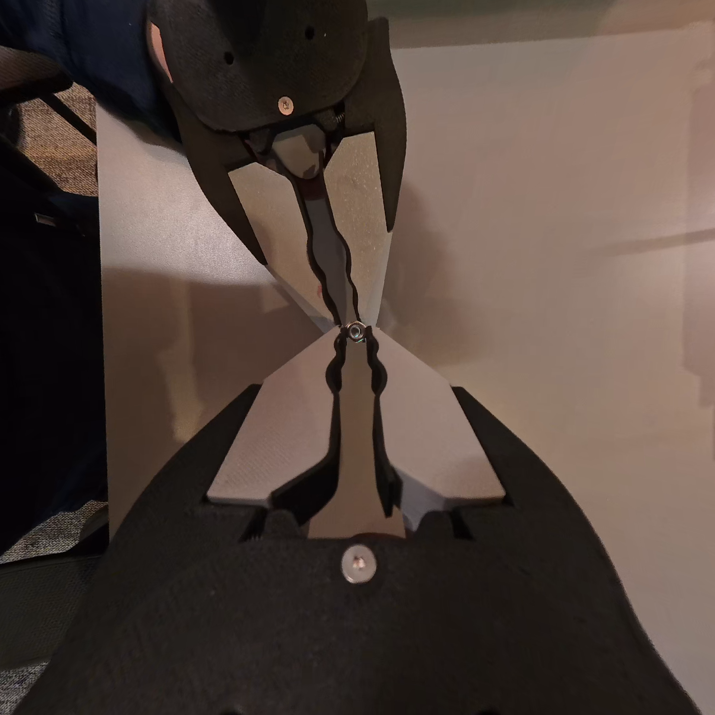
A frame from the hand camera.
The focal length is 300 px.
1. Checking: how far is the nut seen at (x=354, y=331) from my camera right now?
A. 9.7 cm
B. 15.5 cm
B
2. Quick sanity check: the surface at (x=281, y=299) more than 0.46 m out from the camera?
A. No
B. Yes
A
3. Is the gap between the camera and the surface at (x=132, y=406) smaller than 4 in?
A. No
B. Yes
A
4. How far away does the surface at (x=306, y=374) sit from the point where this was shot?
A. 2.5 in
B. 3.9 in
B
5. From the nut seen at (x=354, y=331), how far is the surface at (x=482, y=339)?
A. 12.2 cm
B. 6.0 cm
A
